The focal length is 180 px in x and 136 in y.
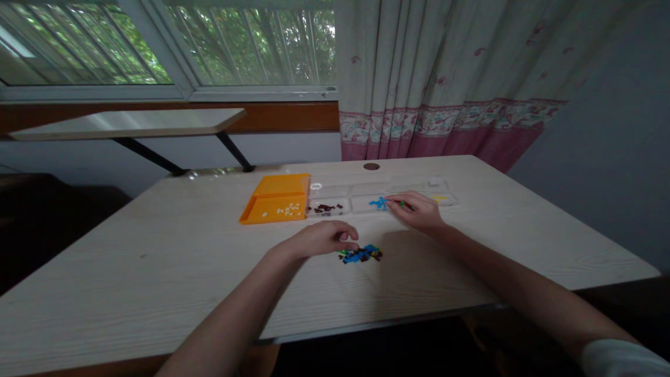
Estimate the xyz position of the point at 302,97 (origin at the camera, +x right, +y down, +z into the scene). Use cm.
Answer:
(-12.1, -46.2, 68.7)

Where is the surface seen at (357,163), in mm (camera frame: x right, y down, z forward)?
(78, -109, 587)

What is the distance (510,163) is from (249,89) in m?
1.283

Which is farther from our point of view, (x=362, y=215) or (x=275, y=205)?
(x=275, y=205)

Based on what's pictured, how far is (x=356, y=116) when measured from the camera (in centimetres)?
64.8

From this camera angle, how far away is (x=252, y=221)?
405 millimetres

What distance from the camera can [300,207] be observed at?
42.7 centimetres

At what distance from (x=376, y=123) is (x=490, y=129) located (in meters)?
0.589

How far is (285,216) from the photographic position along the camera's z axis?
411 millimetres

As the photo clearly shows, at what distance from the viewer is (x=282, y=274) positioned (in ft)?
0.862

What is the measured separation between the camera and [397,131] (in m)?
0.657

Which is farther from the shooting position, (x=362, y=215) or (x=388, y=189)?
(x=388, y=189)

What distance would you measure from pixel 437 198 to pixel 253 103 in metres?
0.796

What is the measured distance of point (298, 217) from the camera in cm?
40.6

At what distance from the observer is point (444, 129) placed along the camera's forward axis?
67.7 cm

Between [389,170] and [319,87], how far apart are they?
494 mm

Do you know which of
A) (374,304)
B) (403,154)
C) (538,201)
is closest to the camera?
(374,304)

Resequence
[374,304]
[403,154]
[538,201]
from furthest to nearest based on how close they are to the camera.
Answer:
[403,154]
[538,201]
[374,304]

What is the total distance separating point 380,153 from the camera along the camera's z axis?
72.4cm

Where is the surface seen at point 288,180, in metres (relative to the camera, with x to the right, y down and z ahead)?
(-0.124, -0.031, 0.519)

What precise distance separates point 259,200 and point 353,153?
1.520 ft

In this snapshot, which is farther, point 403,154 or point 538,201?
point 403,154

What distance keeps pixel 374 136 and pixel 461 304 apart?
629 millimetres
